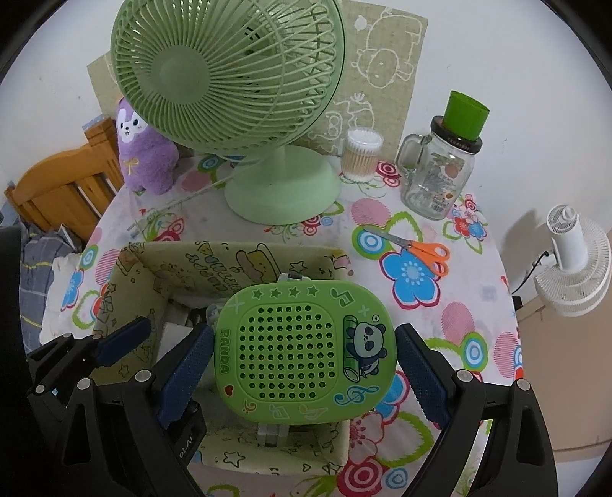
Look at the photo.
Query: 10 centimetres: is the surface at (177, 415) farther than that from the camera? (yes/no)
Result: no
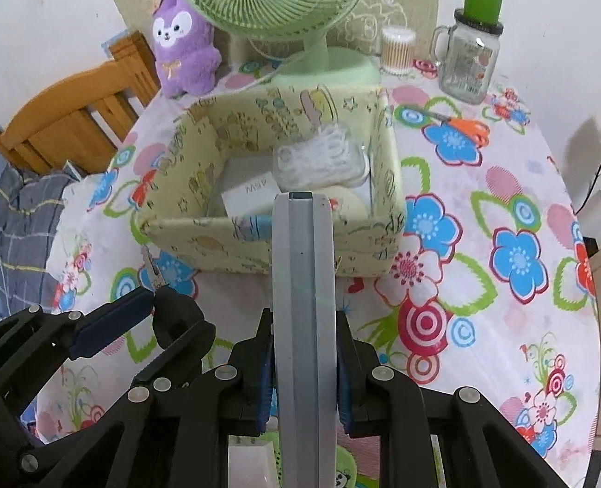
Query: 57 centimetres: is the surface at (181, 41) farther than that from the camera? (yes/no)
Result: no
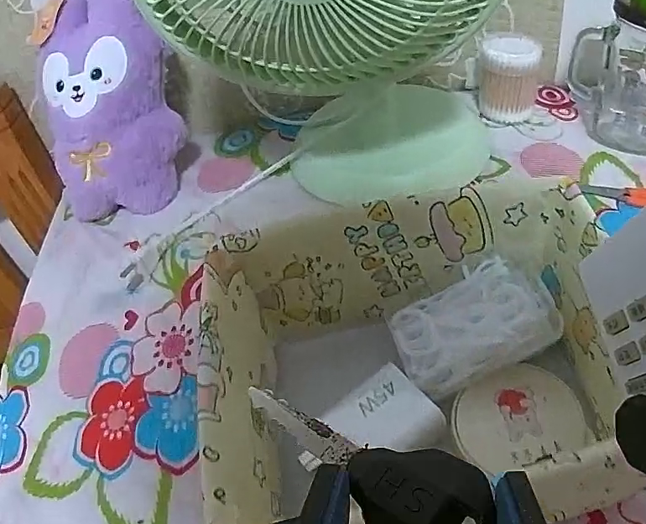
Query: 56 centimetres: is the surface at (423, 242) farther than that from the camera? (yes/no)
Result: no
